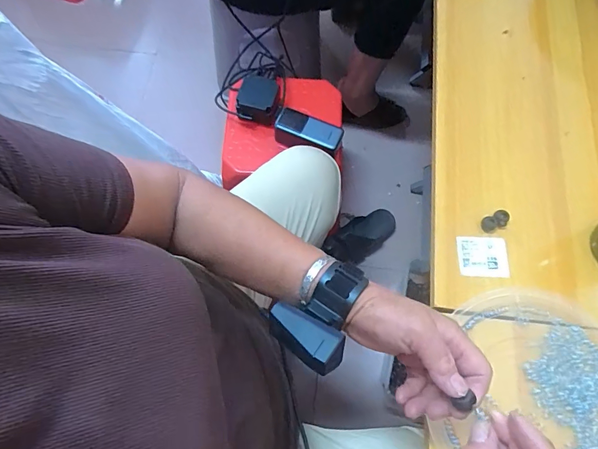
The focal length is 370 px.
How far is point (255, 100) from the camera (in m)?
0.733
